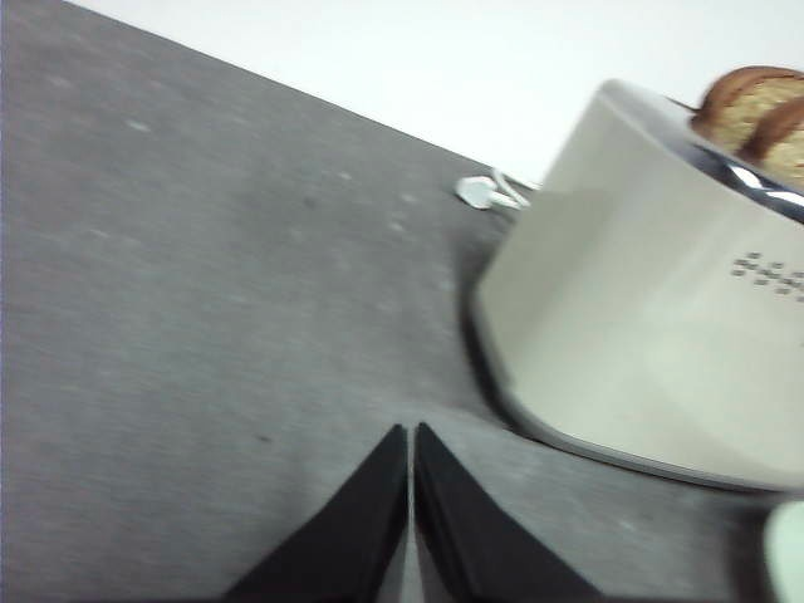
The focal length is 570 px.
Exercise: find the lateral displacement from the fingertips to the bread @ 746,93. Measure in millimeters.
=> Right 184 millimeters.
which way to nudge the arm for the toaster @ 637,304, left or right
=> Right.
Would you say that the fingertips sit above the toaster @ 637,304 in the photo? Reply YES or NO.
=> NO.
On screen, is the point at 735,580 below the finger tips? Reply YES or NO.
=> YES.
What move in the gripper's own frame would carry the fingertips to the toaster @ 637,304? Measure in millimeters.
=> Right 107 millimeters, down 26 millimeters, forward 150 millimeters.
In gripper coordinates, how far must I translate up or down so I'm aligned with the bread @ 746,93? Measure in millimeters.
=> Up 68 millimeters.
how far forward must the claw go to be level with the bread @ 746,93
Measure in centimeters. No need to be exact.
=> Approx. 23 centimeters.
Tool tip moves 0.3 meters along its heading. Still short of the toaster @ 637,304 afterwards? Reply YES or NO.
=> NO.
